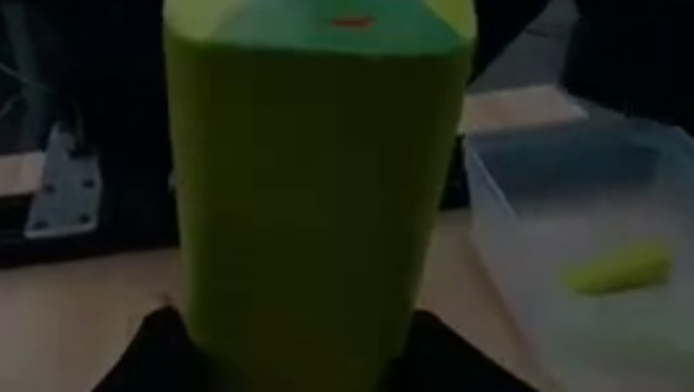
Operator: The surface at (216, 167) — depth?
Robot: Approximately 7.9 cm.
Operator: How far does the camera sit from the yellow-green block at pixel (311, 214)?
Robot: Depth: 8.3 cm.
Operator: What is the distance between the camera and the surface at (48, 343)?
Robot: Roughly 48.6 cm from the viewpoint.
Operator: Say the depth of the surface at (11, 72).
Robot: Estimated at 304.1 cm.
